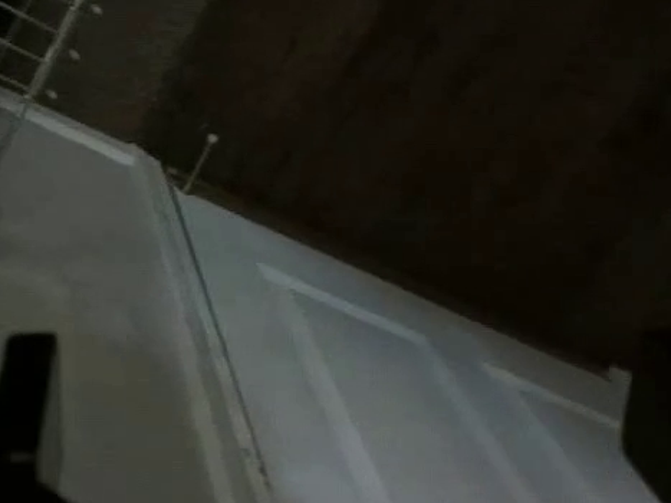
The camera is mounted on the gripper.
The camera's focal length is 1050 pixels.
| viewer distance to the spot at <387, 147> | 5.6 feet |
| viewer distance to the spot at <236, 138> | 5.3 feet |
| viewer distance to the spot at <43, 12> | 4.7 feet |
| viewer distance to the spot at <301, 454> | 3.5 feet |
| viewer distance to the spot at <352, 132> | 5.5 feet |
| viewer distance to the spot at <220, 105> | 5.3 feet |
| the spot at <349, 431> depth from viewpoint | 3.9 feet |
